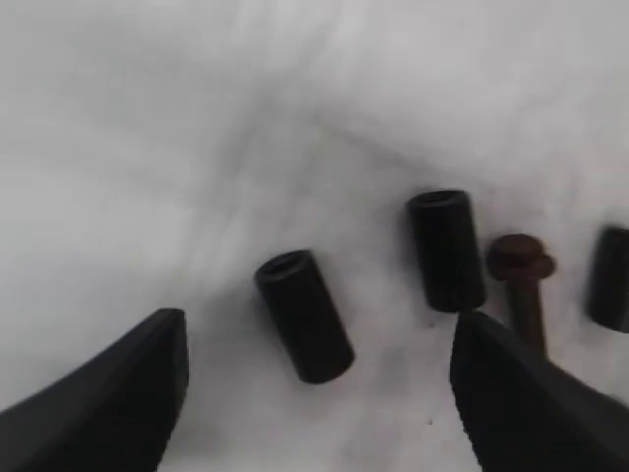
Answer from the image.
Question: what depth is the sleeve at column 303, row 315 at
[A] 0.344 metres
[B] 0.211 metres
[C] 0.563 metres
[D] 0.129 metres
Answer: [D] 0.129 metres

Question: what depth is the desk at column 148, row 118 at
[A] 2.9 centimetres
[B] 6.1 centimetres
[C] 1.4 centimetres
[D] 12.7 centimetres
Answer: [D] 12.7 centimetres

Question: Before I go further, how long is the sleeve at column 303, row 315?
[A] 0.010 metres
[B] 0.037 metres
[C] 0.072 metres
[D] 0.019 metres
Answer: [B] 0.037 metres

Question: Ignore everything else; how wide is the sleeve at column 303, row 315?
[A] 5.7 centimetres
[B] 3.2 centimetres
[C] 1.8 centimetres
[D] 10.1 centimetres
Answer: [C] 1.8 centimetres

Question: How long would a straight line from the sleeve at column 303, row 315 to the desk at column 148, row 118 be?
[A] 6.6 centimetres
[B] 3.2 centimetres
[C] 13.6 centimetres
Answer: [A] 6.6 centimetres

